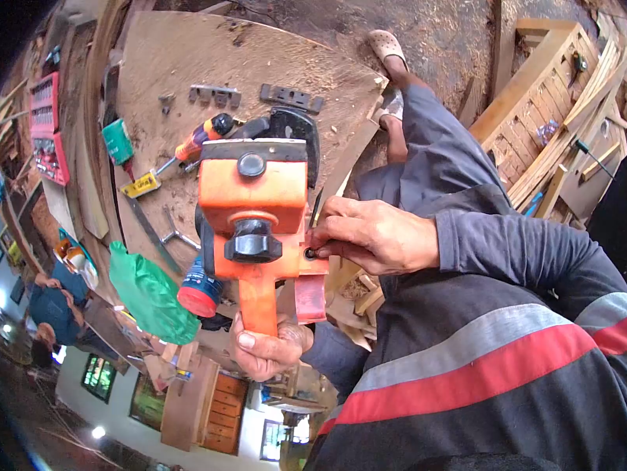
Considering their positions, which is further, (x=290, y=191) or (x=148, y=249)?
(x=148, y=249)

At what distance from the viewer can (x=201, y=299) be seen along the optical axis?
1.441 feet

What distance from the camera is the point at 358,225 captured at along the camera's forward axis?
223mm

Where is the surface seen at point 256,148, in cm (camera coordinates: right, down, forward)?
(-4.0, -6.0, 15.8)

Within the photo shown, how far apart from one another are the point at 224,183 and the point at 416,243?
181 mm

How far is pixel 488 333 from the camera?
158mm

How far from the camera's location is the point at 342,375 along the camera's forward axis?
1.133 feet

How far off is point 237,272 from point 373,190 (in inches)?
21.35

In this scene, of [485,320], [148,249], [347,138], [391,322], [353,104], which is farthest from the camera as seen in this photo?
[148,249]

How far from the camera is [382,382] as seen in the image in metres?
0.233

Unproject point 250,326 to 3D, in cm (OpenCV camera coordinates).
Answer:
(-6.4, 9.0, 22.3)

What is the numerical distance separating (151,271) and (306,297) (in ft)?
1.677

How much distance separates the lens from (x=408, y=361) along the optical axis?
23.1cm

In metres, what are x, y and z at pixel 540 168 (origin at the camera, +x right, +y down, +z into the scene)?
(0.823, -0.259, 0.563)

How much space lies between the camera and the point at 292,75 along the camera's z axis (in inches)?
9.78

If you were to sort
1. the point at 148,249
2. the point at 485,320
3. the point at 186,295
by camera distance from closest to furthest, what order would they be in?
the point at 485,320, the point at 186,295, the point at 148,249

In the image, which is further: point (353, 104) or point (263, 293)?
point (353, 104)

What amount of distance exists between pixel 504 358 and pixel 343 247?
19.4cm

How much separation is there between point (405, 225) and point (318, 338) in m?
0.198

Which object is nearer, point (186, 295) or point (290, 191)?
point (290, 191)

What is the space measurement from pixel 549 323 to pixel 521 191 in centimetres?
81.4

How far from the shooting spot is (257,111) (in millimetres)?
286

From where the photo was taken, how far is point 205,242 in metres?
0.202
